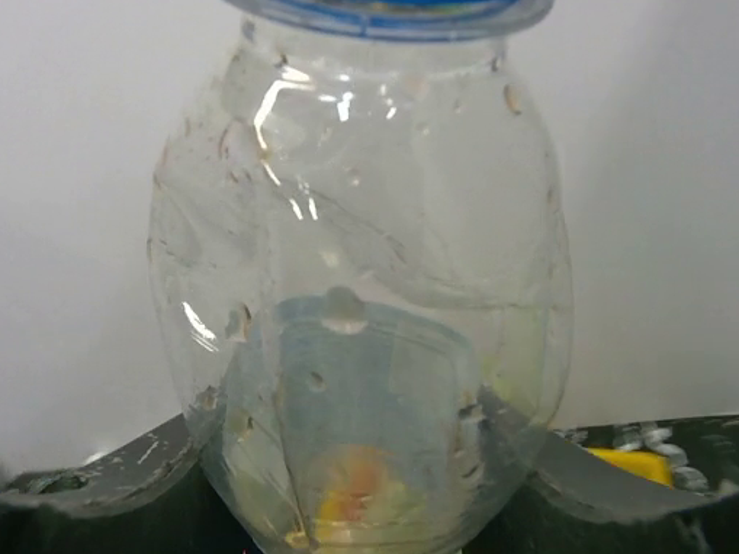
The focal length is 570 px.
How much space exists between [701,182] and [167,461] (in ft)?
1.994

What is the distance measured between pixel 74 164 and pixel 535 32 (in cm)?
48.5

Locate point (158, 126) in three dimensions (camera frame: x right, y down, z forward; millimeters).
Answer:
(-216, -153, 586)

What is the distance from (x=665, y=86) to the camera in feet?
1.712

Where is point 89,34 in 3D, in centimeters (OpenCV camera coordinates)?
(-26.5, -23.0, 54.4)

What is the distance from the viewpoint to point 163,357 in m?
0.752

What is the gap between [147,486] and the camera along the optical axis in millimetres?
73

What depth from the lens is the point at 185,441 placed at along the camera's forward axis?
9.5cm

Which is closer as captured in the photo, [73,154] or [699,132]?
[699,132]

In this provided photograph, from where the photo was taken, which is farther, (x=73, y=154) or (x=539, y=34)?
(x=73, y=154)

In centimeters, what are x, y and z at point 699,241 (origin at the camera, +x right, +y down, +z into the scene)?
(34.3, -3.7, 59.5)

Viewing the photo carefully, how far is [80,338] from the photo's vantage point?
749mm

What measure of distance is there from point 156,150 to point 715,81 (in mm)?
538

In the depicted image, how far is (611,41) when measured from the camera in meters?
0.508

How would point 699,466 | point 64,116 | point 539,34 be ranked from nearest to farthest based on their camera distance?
point 539,34
point 64,116
point 699,466

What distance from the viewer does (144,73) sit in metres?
0.559

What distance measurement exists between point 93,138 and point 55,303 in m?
0.245

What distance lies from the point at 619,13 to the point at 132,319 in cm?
62.9

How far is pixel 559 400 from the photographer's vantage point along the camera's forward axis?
70.9 cm

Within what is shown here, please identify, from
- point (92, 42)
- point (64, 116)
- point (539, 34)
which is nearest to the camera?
point (539, 34)

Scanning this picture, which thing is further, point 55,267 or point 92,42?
point 55,267

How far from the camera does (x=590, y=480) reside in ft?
0.247

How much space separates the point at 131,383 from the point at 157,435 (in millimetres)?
763
